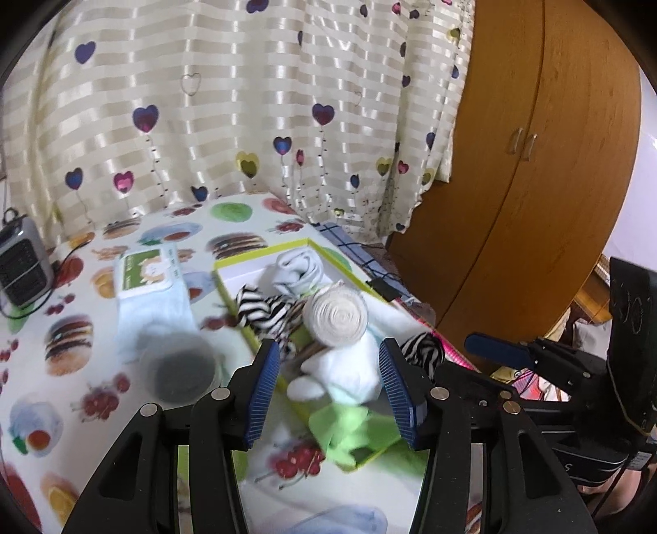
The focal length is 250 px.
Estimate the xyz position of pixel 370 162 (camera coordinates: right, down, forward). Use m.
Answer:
(0.143, -0.385, 0.766)

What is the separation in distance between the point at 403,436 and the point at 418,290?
1071 mm

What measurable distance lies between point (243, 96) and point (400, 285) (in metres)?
0.646

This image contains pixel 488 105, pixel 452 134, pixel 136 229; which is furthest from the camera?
pixel 452 134

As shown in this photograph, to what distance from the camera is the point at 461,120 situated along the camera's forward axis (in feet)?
2.248

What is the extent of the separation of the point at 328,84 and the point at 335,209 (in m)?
0.410

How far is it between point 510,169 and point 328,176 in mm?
612

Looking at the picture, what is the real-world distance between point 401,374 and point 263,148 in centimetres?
59.3

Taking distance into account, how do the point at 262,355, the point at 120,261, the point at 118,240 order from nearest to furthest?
the point at 262,355 → the point at 120,261 → the point at 118,240

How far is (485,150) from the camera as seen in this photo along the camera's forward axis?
664 millimetres

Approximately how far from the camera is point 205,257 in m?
0.360

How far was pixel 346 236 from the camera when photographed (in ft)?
2.585

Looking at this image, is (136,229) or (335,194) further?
(335,194)

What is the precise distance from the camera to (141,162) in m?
0.397

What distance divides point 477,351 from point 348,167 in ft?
2.242

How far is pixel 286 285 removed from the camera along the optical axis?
0.891ft

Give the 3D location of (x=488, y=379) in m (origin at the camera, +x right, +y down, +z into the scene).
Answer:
(0.091, 0.057, 0.114)

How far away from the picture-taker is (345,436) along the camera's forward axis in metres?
0.151

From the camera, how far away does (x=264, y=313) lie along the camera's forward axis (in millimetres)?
215

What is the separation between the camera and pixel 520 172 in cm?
58.8

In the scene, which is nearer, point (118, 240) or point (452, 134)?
point (118, 240)

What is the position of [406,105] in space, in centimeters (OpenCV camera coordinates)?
(26.0, -57.2, 66.1)

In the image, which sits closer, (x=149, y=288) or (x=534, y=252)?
(x=149, y=288)
